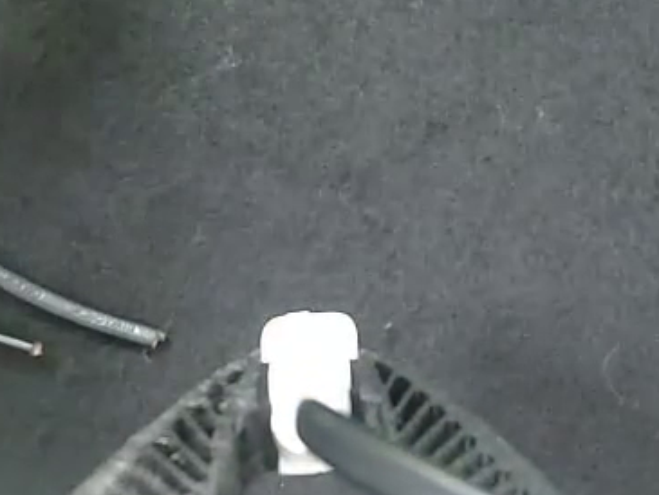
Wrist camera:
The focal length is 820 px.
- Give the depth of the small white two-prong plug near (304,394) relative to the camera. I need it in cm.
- Somewhere near 12.4 cm.
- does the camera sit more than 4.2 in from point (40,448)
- Yep.
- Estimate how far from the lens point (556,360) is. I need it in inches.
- That's 7.2 in.
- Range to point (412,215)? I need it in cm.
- Roughly 19.2 cm.
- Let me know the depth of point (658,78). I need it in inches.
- It's 7.9 in away.
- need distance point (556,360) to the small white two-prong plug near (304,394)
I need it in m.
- 0.081 m or so.
